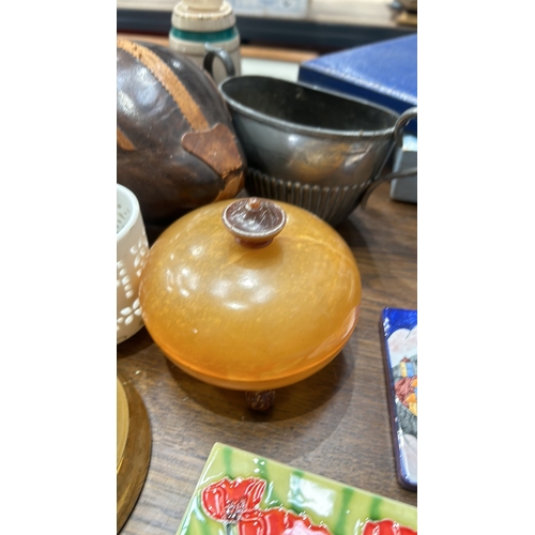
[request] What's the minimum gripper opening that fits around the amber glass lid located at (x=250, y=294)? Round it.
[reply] roughly 12 cm
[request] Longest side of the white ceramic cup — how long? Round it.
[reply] roughly 9 cm
